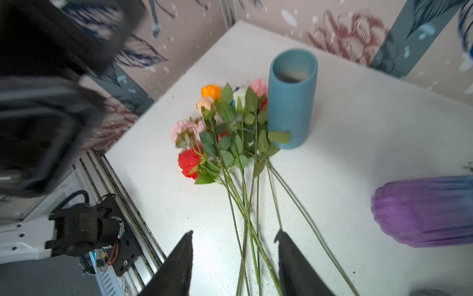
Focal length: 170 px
Query: sideways + vertical offset from gripper axis to the teal vase near (294,66)
In cm, please.
Result: 10.5 centimeters to the right, then 7.3 centimeters up
Query: How much should the claw move across and up or down to aim at the pink flower near (258,85), in cm?
Result: 6.5 centimeters to the right, then 2.3 centimeters up
Query: remaining TCP advance to the teal vase near (294,66), in cm?
Result: 25.0 centimeters
Query: Compute the distance along the gripper's forward axis from the finger tips to the pink flower near (258,85). In cm, please.
Result: 39.1 centimeters
